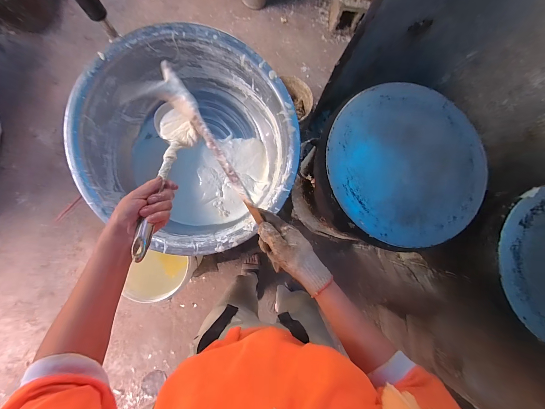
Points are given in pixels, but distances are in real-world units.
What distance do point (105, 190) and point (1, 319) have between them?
112.5cm

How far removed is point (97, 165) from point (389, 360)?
0.754m

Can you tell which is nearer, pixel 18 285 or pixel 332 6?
pixel 18 285

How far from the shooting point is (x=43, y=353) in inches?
11.46

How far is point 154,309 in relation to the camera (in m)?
1.234

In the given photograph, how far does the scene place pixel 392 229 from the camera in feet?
1.661

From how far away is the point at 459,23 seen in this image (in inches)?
29.83

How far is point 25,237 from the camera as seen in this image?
1176 mm

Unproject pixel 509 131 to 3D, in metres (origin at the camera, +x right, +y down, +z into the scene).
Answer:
(0.971, -0.298, 0.965)

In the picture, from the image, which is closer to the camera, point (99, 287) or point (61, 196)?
point (99, 287)

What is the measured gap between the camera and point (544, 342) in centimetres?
50.2

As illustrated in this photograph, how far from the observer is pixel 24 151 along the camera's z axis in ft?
3.994

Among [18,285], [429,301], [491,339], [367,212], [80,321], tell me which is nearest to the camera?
[80,321]

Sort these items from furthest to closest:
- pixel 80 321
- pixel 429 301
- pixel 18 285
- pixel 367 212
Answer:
1. pixel 18 285
2. pixel 429 301
3. pixel 367 212
4. pixel 80 321

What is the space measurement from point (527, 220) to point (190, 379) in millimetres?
729

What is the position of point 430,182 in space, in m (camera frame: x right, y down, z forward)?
(0.359, -0.049, 0.535)

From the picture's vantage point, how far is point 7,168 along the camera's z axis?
4.011ft

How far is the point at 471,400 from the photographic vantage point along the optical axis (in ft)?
2.641

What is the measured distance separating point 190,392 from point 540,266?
719mm

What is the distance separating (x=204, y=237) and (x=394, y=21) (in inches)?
35.24

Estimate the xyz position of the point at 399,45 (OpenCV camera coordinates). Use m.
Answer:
(0.466, -0.582, 0.862)

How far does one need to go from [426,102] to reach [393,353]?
22.34 inches

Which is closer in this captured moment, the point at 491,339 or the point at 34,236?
the point at 491,339
